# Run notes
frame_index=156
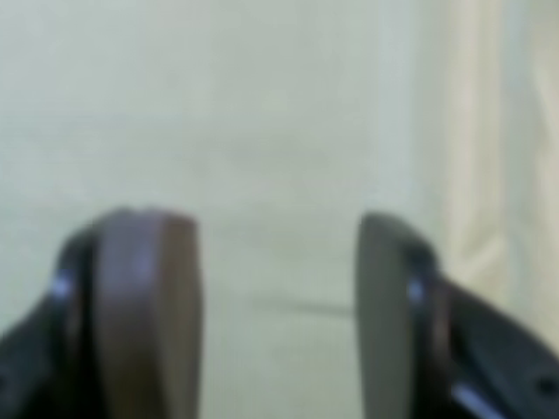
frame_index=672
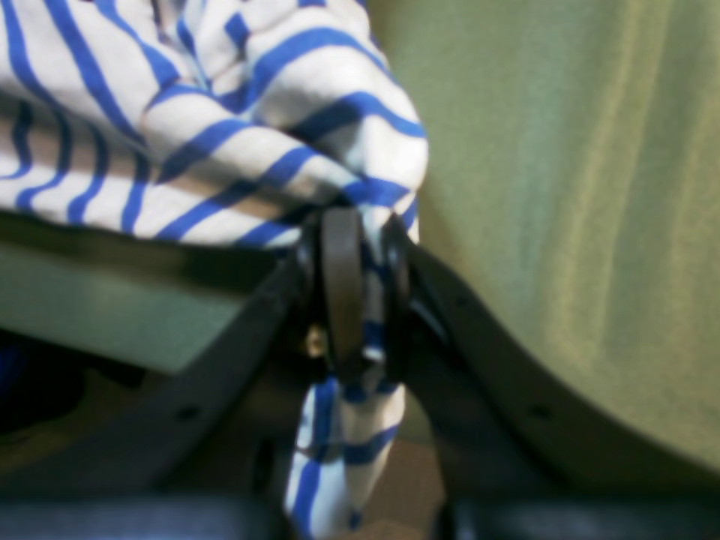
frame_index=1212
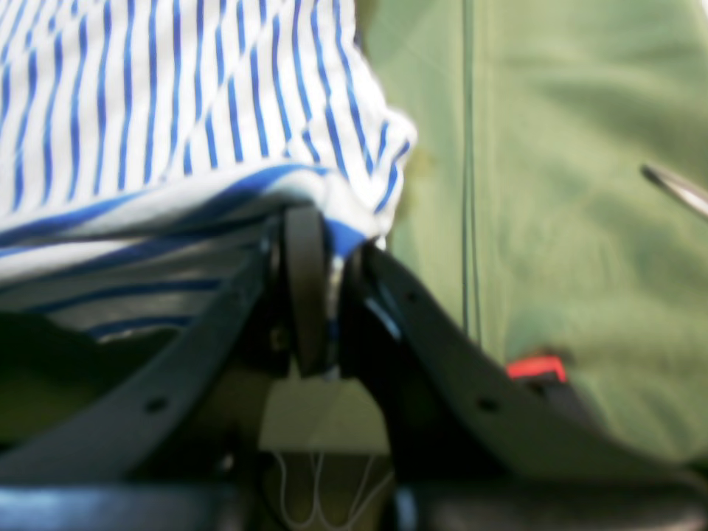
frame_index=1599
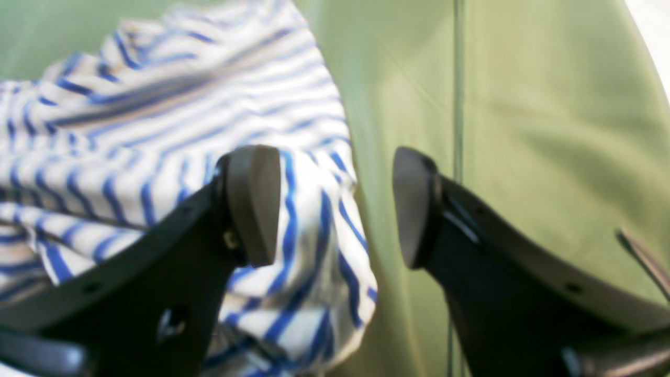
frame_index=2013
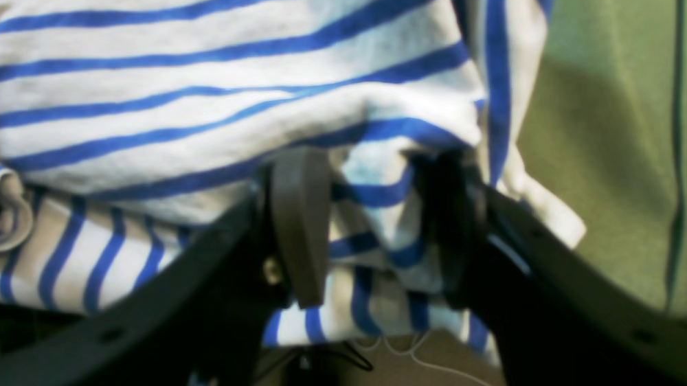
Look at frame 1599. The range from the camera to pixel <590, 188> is 20.1 cm.
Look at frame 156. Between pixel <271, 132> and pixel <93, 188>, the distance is 6.0 cm.
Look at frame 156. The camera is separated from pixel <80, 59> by 26.6 cm.
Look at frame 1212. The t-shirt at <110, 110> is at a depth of 25.6 cm.
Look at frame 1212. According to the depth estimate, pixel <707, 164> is 26.6 cm from the camera.
